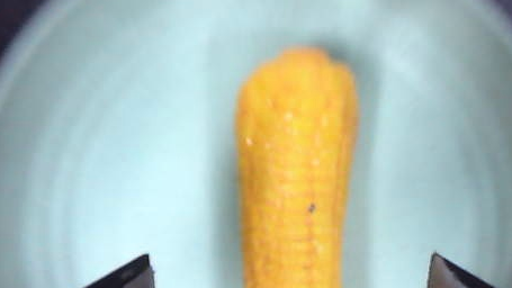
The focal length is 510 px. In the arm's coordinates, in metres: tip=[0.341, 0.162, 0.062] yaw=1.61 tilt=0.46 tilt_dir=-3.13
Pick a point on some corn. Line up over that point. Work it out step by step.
Corn: pixel (290, 279)
Where the gripper would land: (290, 260)
Gap right in the image: about 0.001 m
Gap up in the image: about -0.006 m
Image right, in the arm's axes = (cos(yaw), sin(yaw)) = (cos(1.61), sin(1.61)) = (-0.039, 0.999)
Image up, in the arm's axes = (-sin(yaw), cos(yaw)) = (-0.999, -0.039)
Move = gap right * image right + gap up * image up = 0.001 * (-0.039, 0.999) + (-0.006) * (-0.999, -0.039) = (0.006, 0.001) m
New position = tip + move = (0.341, 0.162) + (0.006, 0.001) = (0.347, 0.163) m
Distance to move = sqrt(0.006^2 + 0.001^2) = 0.006 m
Lined up already (within 0.02 m)? 0.006 < 0.02, so yes
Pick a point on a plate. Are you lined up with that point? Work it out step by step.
Plate: pixel (71, 159)
Where the gripper would land: (290, 260)
Gap right in the image: about -0.081 m
Gap up in the image: about 0.033 m
Image right, in the arm's axes = (cos(yaw), sin(yaw)) = (cos(1.61), sin(1.61)) = (-0.039, 0.999)
Image up, in the arm's axes = (-sin(yaw), cos(yaw)) = (-0.999, -0.039)
Move = gap right * image right + gap up * image up = -0.081 * (-0.039, 0.999) + 0.033 * (-0.999, -0.039) = (-0.030, -0.082) m
New position = tip + move = (0.341, 0.162) + (-0.030, -0.082) = (0.311, 0.080) m
Distance to move = sqrt((-0.030)^2 + (-0.082)^2) = 0.087 m
Lined up (within 0.02 m)? 0.087 >= 0.02, so no
